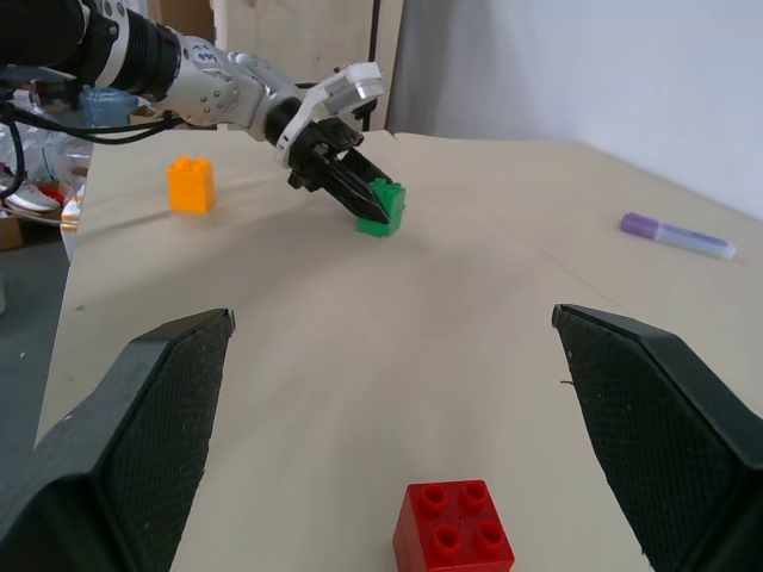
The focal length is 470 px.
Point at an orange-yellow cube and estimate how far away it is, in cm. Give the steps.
Position in the image: (188, 178)
Edges: (190, 160), (190, 211)
Size in the image = 211 - 160 = 51 px
Real size ≈ 4.3 cm
Depth = focal length · real size / size in the image = 470 · 4.3 / 51 = 39.6 cm
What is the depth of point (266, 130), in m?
0.42
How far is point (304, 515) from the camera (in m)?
0.19
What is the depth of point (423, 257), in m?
0.40
